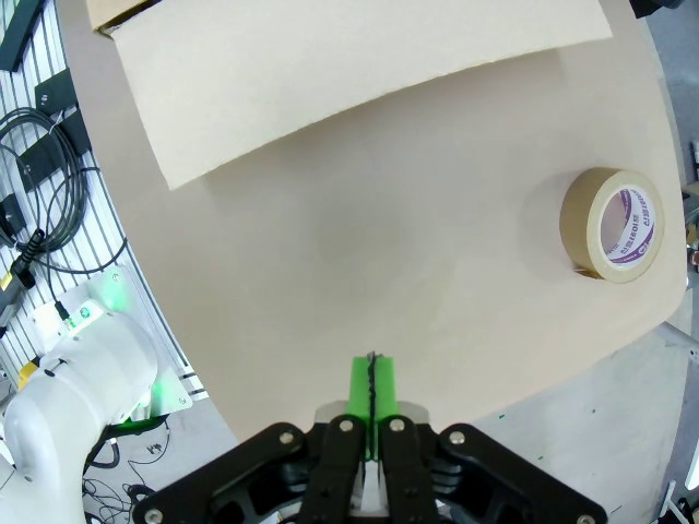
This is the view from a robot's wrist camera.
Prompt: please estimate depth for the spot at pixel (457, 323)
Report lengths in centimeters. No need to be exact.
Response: Approximately 37 cm.

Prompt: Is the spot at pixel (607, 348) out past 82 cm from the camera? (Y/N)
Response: N.

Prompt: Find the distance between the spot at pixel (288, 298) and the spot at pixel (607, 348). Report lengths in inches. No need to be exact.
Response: Approximately 15 in.

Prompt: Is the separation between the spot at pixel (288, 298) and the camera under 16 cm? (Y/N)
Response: N.

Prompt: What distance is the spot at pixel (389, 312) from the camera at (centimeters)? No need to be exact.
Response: Approximately 37 cm.

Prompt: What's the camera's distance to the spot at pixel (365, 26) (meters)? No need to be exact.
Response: Approximately 0.20 m.

